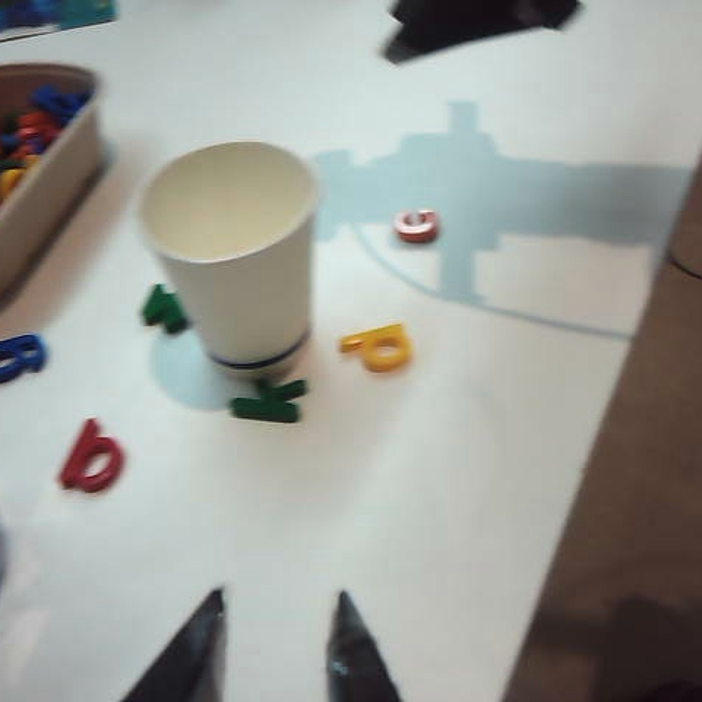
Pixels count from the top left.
The side-to-side move that centers the gripper on the white paper cup near x=228, y=211 is 4.4 centimetres left.
Depth-wise, along the approach, the white paper cup near x=228, y=211 lies in front of the fingers by 22.6 centimetres.
